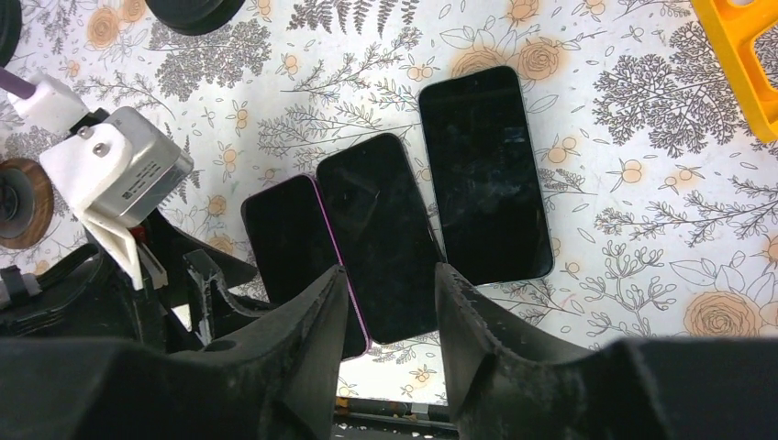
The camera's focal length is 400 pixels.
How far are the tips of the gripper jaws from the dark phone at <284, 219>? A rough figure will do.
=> 7 inches
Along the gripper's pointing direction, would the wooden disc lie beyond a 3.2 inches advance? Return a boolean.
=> true
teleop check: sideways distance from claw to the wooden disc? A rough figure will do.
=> left: 15 inches
